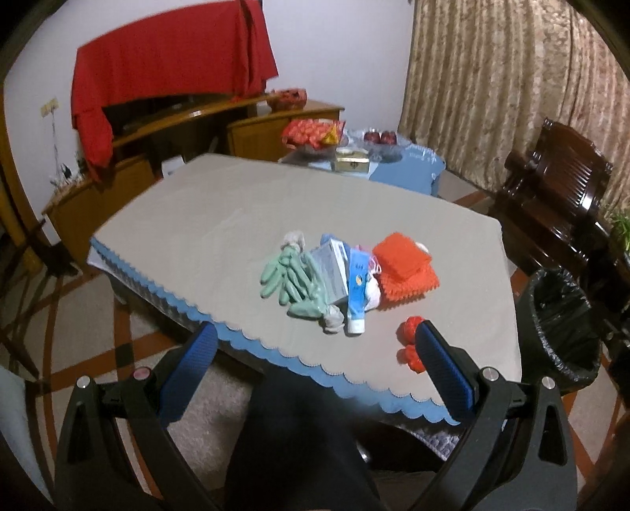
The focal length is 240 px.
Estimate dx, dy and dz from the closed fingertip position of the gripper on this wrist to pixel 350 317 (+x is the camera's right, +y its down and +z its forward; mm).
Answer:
(54, 60, 244)

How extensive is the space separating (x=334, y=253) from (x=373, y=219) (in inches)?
10.22

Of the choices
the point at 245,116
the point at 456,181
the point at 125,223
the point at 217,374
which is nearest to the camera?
the point at 125,223

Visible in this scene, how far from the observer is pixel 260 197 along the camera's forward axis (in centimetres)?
69.4

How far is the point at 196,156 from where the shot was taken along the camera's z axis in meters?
1.34

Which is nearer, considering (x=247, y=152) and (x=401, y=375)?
(x=401, y=375)

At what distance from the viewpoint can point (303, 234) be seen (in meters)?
0.57

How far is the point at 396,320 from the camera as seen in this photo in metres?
0.41

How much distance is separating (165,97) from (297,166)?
3.296ft

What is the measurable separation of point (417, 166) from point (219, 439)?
50.50 inches

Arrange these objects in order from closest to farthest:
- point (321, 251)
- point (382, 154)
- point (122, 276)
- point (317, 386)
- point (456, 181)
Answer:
point (317, 386) < point (321, 251) < point (122, 276) < point (382, 154) < point (456, 181)

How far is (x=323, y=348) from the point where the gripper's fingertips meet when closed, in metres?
0.26

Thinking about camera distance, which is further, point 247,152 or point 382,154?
point 247,152

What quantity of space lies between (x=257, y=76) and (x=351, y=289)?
4.318 feet

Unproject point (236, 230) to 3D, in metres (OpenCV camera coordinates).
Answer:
(-0.200, -0.069, 0.581)

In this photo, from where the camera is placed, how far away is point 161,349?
0.83 meters

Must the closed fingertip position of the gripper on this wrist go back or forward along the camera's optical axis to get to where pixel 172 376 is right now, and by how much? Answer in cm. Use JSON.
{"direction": "back", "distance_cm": 6.0}

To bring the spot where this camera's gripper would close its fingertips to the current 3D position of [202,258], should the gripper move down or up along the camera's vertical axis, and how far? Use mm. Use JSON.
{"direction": "up", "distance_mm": 35}

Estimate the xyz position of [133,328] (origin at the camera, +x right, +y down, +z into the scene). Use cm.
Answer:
(-88.4, 33.7, 88.4)

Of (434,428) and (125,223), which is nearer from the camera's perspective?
(434,428)

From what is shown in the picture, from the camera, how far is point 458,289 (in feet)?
1.47

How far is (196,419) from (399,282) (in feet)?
2.69

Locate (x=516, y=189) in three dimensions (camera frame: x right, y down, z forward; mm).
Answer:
(1249, -433, 1082)

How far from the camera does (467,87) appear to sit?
1529 mm

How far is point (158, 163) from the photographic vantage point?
112.6 cm

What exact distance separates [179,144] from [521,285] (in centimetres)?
225.5

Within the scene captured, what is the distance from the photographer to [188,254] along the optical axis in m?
0.52
